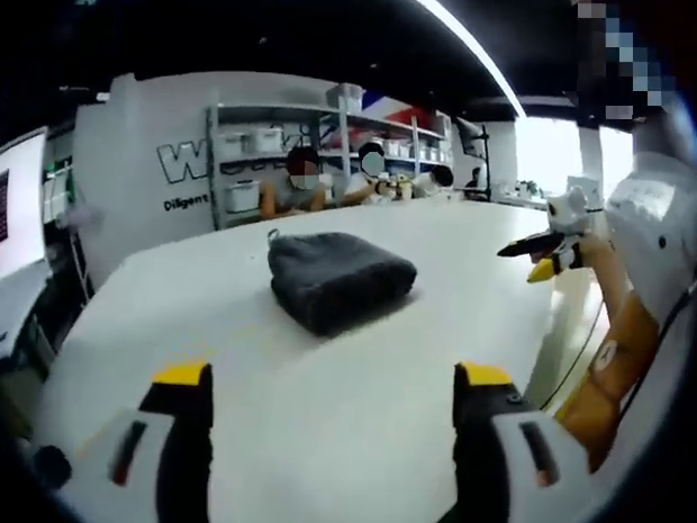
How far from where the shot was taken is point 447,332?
0.865ft

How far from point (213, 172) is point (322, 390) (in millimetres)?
2654

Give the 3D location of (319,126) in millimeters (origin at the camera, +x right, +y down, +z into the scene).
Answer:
(-386, -1835, 2848)

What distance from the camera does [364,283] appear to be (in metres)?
0.30

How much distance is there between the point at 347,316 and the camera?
0.30 metres

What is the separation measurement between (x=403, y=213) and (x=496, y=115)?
5840 millimetres

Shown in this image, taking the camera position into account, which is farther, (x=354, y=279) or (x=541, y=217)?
(x=541, y=217)

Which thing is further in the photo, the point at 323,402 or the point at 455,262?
the point at 455,262

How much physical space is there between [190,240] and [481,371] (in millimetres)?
1168

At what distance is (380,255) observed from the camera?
13.43 inches

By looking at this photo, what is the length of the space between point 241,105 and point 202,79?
2.512 ft

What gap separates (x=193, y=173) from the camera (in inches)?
78.87

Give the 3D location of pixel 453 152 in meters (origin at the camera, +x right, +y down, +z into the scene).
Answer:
(2.652, -2.731, 5.103)

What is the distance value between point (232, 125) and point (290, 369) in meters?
2.85

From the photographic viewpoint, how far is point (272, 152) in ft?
6.73

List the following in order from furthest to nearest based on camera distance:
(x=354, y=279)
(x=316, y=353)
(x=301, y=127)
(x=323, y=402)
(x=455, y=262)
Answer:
(x=301, y=127), (x=455, y=262), (x=354, y=279), (x=316, y=353), (x=323, y=402)

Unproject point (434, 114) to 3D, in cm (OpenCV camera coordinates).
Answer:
(208.9, -354.4, 466.0)

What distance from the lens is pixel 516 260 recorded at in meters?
0.47

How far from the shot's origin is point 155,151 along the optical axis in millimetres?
1627

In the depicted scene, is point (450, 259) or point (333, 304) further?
point (450, 259)

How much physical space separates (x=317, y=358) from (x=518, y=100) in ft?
19.34

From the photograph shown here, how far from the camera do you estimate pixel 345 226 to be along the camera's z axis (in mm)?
912

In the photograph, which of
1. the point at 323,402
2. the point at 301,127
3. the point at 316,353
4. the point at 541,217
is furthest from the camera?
the point at 301,127
